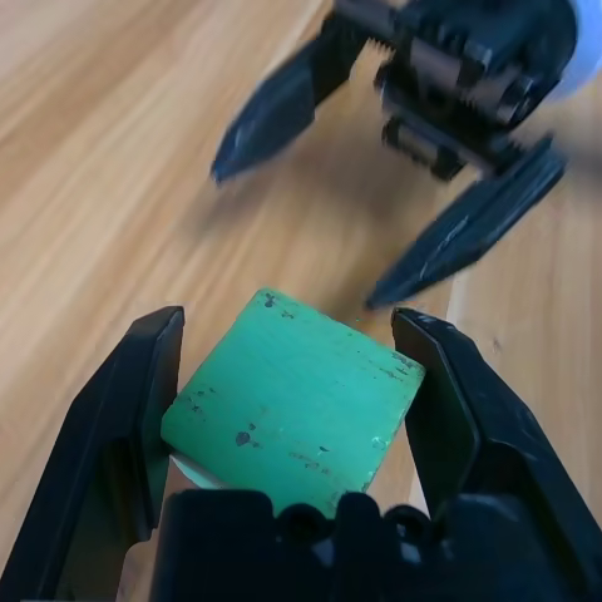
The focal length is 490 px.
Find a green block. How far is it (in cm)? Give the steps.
Pixel: (294, 408)
Edge pixels: (206, 359), (382, 458)
Span in the image = √((382 − 206)² + (458 − 359)²) = 202 px
True span ≈ 3.7 cm
Depth = focal length × true span ÷ span in the image = 490 × 3.7 ÷ 202 = 9.0 cm
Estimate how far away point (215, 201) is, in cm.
25.8
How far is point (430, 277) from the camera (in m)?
0.142
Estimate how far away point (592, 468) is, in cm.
19.9
